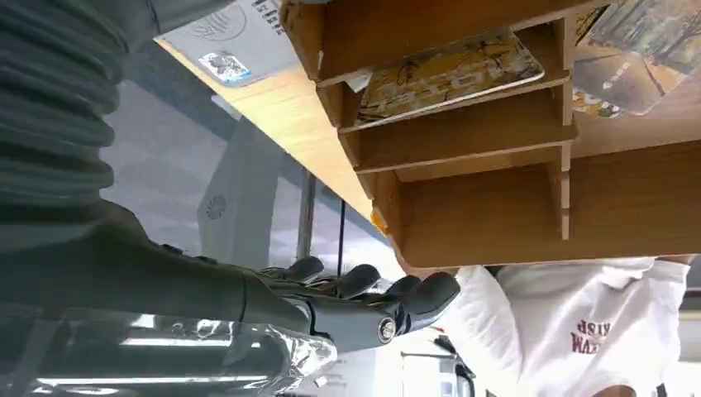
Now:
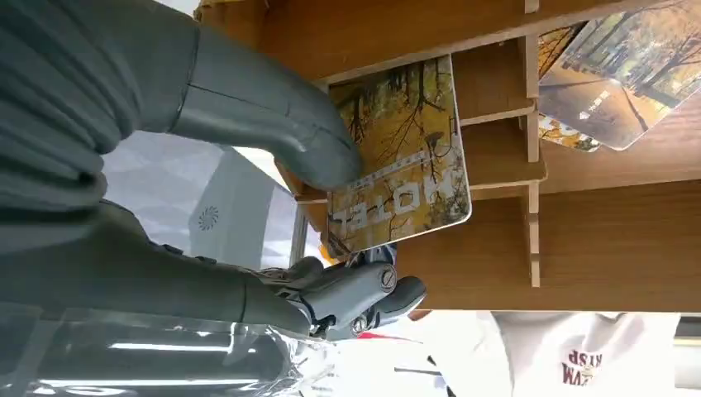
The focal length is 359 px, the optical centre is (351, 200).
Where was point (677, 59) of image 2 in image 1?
[690, 30]
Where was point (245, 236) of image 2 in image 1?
[254, 227]
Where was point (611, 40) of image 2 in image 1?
[632, 18]
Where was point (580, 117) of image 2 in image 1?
[603, 86]
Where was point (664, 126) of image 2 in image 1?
[680, 91]
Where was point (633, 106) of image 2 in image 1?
[652, 74]
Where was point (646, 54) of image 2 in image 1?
[663, 27]
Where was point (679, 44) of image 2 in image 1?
[692, 17]
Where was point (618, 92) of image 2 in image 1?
[638, 62]
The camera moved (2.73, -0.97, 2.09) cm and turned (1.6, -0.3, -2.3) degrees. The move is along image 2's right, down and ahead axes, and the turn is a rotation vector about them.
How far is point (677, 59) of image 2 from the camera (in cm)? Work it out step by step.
Match in image 1: (690, 30)
Lens distortion: small
Corrected for the turn = (690, 30) rotated by (-1.6, 0.3, 2.3) degrees = (696, 55)
Disparity in x = 696 − 677 = 19 px
Pixels from centre = 696 − 351 = 345 px
Depth = (focal length × move right − pixels from centre × move ahead) ÷ disparity = (359 × 2.73 − 345 × 2.09) ÷ 19 = (980.07 − 721.05) ÷ 19 = 259.02 ÷ 19 = 13.6 cm
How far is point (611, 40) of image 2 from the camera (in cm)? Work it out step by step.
Match in image 1: (632, 18)
Lens distortion: small
Corrected for the turn = (632, 18) rotated by (-1.6, 0.3, 2.3) degrees = (638, 41)
Disparity in x = 638 − 611 = 27 px
Pixels from centre = 638 − 351 = 287 px
Depth = (focal length × move right − pixels from centre × move ahead) ÷ disparity = (359 × 2.73 − 287 × 2.09) ÷ 27 = (980.07 − 599.83) ÷ 27 = 380.24 ÷ 27 = 14.1 cm
